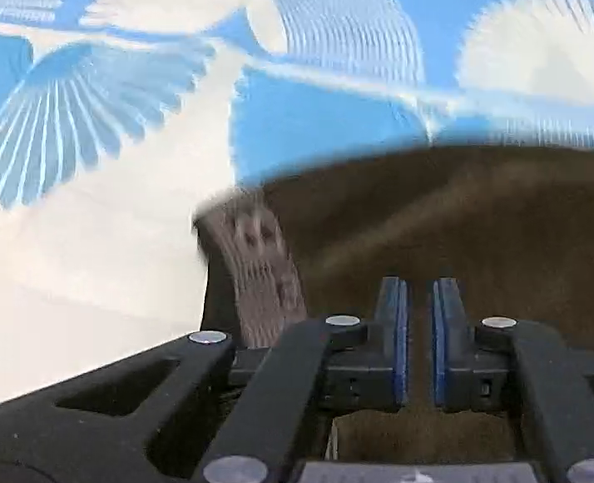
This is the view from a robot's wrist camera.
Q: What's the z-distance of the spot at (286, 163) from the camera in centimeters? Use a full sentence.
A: The spot at (286, 163) has a depth from the camera of 39.0 centimeters.
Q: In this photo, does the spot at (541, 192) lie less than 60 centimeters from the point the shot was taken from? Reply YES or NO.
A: YES
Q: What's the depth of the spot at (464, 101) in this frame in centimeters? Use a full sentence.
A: The depth at the spot at (464, 101) is 42.0 centimeters.
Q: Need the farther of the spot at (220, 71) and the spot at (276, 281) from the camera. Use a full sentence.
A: Comparing the spot at (220, 71) with the spot at (276, 281), the object at greater depth is the spot at (220, 71).
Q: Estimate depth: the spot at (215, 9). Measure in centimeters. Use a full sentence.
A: The spot at (215, 9) lies at roughly 46.0 centimeters from the camera.
